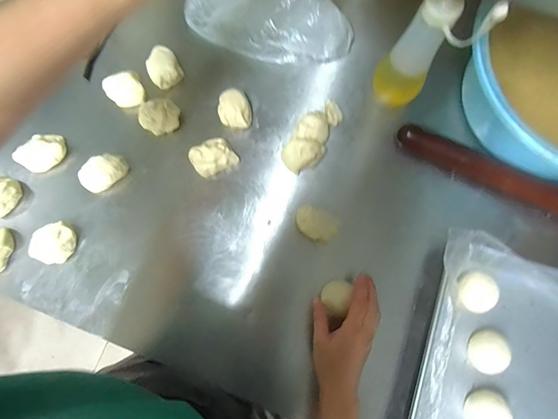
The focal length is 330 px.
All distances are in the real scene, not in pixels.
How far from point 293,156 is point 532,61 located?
1.247 feet

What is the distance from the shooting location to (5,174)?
1.830 feet

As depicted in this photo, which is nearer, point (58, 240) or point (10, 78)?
point (10, 78)

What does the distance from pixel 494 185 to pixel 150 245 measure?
57.3 cm

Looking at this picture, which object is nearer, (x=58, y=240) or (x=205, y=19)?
(x=58, y=240)

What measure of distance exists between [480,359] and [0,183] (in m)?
0.783

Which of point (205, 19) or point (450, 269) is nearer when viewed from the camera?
point (450, 269)

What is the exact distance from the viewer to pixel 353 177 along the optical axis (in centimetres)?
82.8

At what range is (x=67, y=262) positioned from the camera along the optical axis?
0.538m

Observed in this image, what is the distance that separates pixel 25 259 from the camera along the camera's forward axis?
1.753 ft

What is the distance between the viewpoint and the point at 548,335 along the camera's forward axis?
0.498 m

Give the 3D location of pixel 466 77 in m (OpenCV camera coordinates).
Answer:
(0.317, -0.223, 0.566)

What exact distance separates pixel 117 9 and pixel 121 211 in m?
0.369

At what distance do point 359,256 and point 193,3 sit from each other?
25.59 inches

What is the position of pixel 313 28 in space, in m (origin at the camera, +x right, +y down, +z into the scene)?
(0.054, -0.288, 0.531)

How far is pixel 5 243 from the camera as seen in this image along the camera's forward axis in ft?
1.720

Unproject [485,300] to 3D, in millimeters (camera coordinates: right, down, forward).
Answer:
(301, 132, 487)

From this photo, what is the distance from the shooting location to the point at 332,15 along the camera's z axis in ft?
1.732

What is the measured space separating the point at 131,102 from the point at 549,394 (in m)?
0.798

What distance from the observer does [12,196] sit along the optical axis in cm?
54.6

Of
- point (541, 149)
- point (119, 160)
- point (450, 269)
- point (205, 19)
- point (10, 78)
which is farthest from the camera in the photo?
point (205, 19)

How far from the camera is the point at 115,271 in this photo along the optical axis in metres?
0.535

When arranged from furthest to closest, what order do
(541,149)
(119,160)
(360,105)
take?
(360,105) → (119,160) → (541,149)
